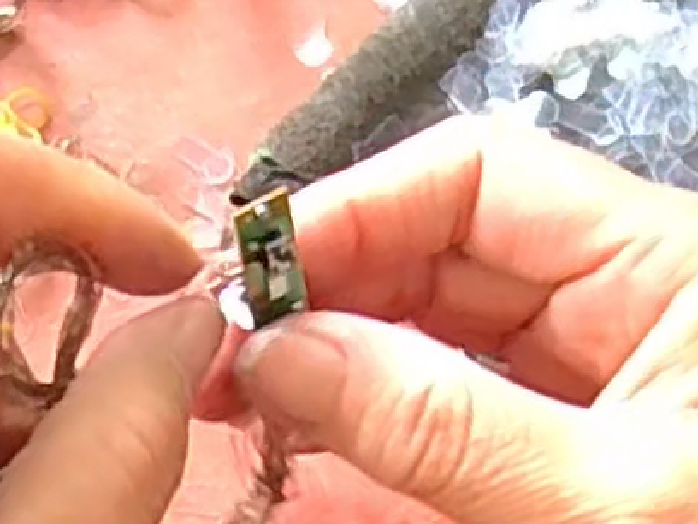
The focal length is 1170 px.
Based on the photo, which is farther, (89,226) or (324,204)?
(324,204)

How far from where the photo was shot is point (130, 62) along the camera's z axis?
0.315m

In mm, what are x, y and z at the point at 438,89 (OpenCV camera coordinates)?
(24, -45, 311)

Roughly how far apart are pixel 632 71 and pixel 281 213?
0.599ft

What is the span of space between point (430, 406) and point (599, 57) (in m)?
0.184

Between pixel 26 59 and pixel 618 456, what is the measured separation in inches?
8.26

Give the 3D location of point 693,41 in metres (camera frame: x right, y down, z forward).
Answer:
(0.093, -0.060, 0.324)

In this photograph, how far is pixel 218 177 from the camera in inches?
11.98

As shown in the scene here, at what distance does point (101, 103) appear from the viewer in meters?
0.309

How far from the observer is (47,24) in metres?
0.315

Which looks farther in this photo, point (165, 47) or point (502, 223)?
point (165, 47)

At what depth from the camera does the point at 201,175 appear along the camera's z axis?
0.304m

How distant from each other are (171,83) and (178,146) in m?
0.020

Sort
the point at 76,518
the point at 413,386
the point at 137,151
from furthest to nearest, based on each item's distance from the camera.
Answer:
1. the point at 137,151
2. the point at 413,386
3. the point at 76,518

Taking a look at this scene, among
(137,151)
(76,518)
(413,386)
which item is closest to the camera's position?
(76,518)

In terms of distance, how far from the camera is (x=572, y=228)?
176 millimetres

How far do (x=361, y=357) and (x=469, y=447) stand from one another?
0.019 metres

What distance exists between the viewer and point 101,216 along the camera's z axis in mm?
149

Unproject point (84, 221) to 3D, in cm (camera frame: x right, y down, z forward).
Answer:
(-3.4, -0.5, 14.7)

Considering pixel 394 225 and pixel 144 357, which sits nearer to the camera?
pixel 144 357

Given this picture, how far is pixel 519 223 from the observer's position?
0.177 meters

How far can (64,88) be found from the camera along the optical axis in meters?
0.309

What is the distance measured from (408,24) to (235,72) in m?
0.048
